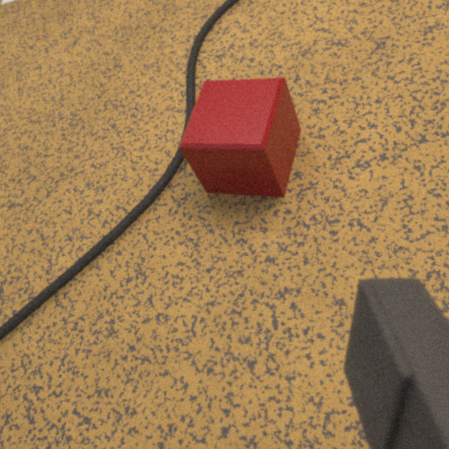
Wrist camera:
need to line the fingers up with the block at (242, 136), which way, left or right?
right

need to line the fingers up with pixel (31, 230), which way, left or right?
left

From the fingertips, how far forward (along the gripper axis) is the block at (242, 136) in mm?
113 mm

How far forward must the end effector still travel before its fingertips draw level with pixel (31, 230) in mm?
152 mm

